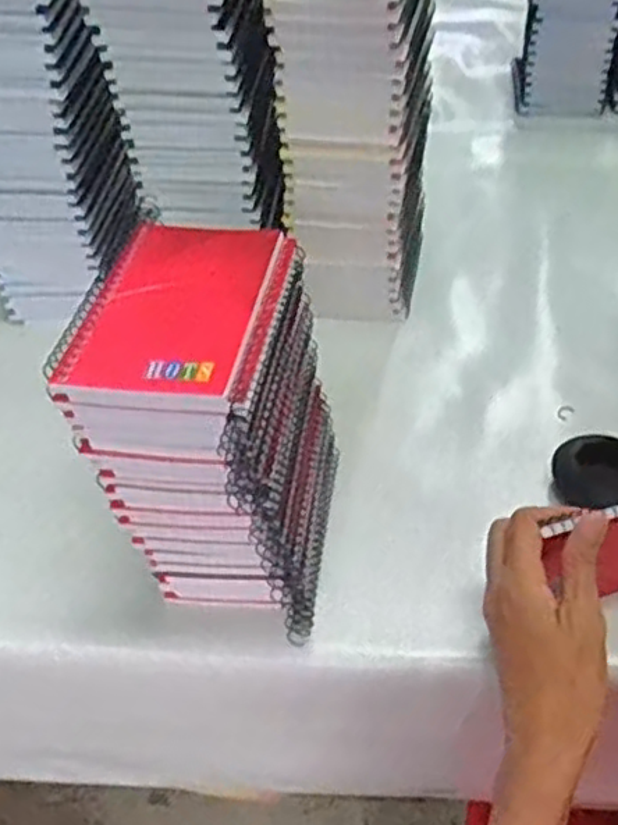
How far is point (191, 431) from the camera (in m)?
0.429
